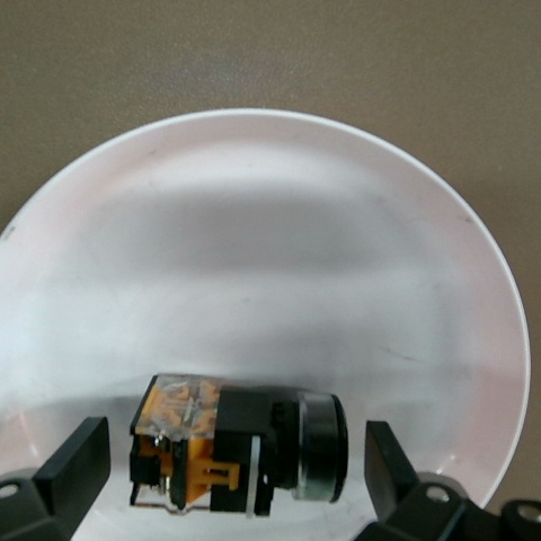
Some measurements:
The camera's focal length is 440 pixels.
how far is the hand from the orange switch near (233, 442) at the finger tips
I'd put it at 3.7 cm.
